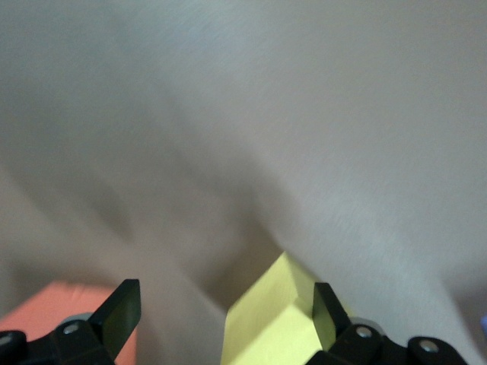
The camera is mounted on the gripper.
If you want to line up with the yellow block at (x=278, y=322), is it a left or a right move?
right
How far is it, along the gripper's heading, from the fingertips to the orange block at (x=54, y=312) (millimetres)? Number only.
19
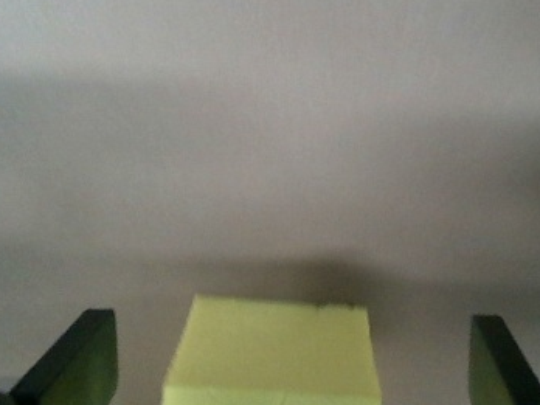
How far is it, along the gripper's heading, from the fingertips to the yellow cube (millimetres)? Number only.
6
